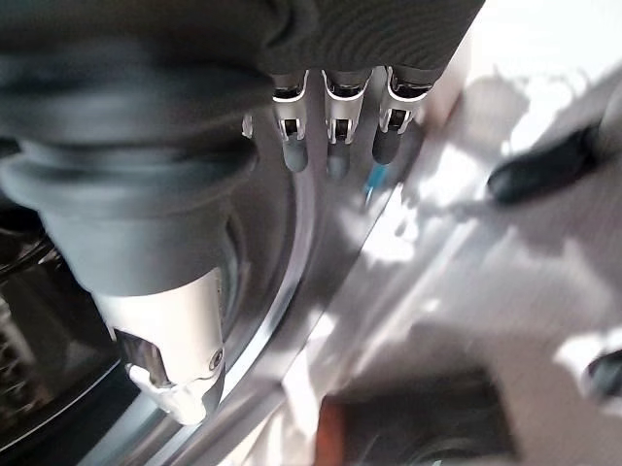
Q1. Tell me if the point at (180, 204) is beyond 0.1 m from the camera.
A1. no

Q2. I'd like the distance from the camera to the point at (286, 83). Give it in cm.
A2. Its depth is about 13.6 cm.

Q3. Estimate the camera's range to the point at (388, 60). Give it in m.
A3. Approximately 0.078 m.

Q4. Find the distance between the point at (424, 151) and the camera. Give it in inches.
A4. Close to 22.3 in.

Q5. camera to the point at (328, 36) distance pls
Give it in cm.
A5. Somewhere near 6.5 cm.

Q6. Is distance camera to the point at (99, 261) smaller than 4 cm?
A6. no

